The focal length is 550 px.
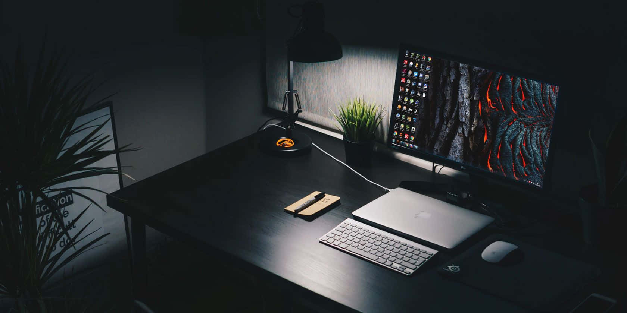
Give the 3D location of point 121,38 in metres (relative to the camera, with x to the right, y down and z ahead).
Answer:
(-0.81, -0.50, 2.35)

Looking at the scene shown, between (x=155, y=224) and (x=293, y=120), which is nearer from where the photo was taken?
(x=155, y=224)

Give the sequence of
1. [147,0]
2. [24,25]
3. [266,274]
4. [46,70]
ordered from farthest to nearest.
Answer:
[147,0] > [24,25] > [46,70] > [266,274]

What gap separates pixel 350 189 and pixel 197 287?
1130mm

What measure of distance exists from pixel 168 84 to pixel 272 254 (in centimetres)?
140

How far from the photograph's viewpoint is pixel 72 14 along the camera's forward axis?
2145mm

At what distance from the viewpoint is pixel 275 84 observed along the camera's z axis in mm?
2545

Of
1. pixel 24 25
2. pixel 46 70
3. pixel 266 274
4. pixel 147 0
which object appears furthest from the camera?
pixel 147 0

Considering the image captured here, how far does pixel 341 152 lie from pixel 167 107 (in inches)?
37.7

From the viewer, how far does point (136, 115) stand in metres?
2.52

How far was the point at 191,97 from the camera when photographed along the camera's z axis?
110 inches

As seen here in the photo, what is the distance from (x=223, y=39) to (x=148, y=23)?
369 millimetres

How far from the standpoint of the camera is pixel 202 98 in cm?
285

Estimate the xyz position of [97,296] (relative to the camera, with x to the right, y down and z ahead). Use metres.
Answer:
(-0.97, 0.63, 2.48)

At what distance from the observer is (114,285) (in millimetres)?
2547

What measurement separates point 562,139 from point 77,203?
1861 millimetres

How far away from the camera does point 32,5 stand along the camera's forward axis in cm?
202

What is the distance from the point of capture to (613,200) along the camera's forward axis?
1.53 m

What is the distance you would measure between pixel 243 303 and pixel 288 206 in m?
0.97

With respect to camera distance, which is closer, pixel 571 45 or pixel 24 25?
pixel 571 45

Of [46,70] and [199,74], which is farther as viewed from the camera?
[199,74]

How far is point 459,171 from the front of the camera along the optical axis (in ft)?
6.60

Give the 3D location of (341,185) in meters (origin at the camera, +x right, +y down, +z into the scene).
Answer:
(0.10, 0.10, 1.93)
